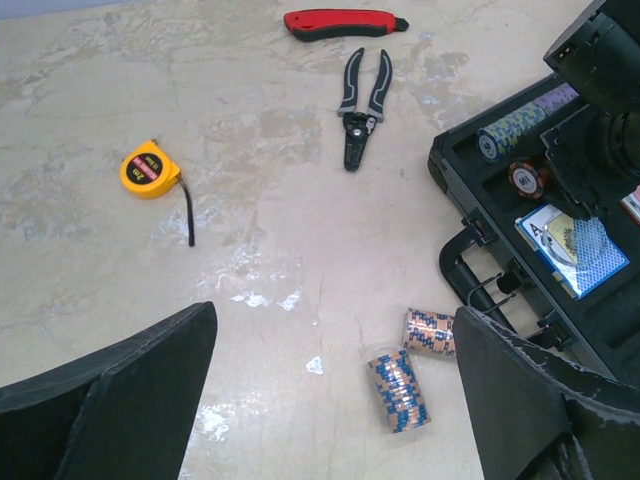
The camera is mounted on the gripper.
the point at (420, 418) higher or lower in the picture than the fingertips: lower
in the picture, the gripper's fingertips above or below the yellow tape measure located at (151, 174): below
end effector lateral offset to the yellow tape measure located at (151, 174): 21.8 cm left
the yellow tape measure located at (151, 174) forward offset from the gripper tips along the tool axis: 29.1 cm
